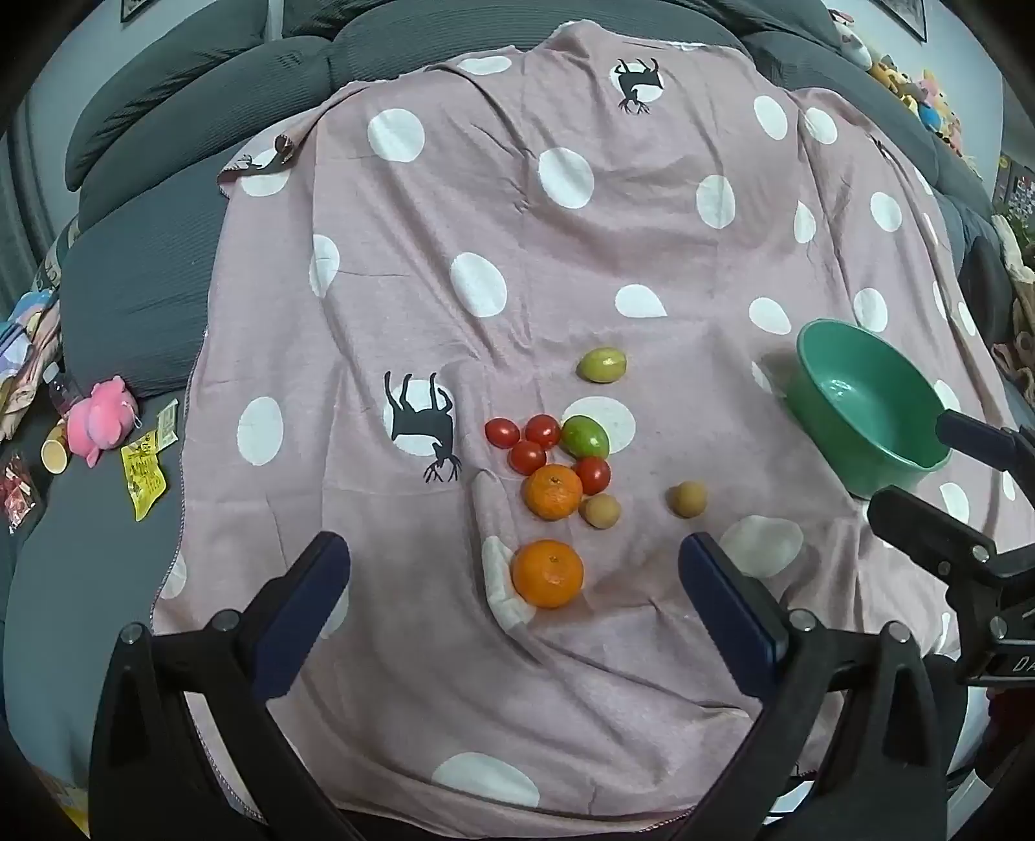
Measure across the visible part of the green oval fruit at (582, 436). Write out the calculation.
Physical size ≈ 3.8 cm
Opposite edges: (561, 436), (607, 436)
Size in pixels = 607 - 561 = 46 px
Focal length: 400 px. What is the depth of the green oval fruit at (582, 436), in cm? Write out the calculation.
Depth = focal length * physical size / size in pixels = 400 * 3.8 / 46 = 33.0 cm
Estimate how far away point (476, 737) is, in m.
0.18
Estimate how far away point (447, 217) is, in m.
0.37
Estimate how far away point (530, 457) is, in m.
0.32
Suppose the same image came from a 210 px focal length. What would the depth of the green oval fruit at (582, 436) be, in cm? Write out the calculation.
Depth = focal length * physical size / size in pixels = 210 * 3.8 / 46 = 17.3 cm
